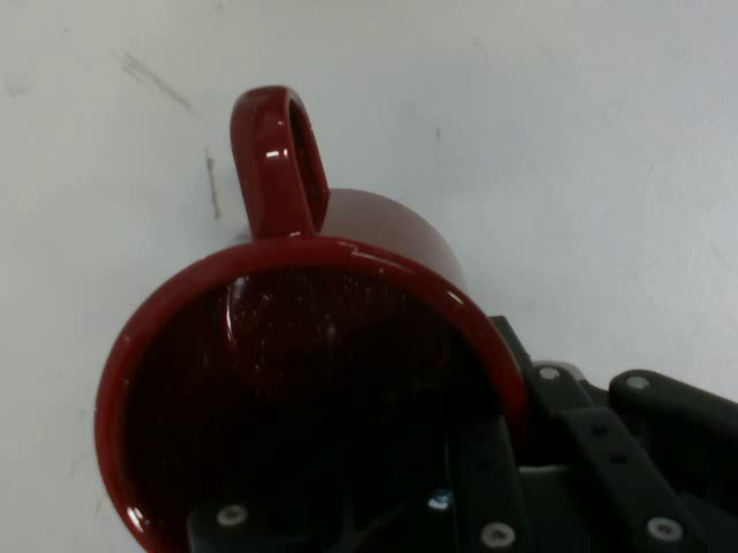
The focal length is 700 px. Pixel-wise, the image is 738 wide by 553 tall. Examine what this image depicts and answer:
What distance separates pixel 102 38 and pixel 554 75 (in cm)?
18.5

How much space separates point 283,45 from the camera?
27.7cm

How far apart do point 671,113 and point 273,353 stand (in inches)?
6.26

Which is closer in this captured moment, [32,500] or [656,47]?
[656,47]

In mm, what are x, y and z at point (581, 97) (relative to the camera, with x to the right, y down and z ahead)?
(76, -64, 250)

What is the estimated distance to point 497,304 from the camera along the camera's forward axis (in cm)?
25.4

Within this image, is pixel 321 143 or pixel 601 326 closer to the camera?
pixel 601 326

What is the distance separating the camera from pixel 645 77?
24.6 cm

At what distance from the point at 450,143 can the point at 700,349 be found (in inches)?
4.45

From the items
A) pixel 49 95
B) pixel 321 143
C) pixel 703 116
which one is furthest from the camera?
pixel 49 95

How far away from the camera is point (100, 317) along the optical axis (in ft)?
0.953

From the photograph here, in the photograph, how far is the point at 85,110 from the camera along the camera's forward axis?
0.296m

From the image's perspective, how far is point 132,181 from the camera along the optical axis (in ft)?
0.950

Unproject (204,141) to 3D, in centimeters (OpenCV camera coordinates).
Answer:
(-6.7, -5.4, 28.3)

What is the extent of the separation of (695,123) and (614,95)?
2.9 cm

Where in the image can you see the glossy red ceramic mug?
(310, 381)

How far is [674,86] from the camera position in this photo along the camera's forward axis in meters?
0.244

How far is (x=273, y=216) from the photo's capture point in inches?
5.67
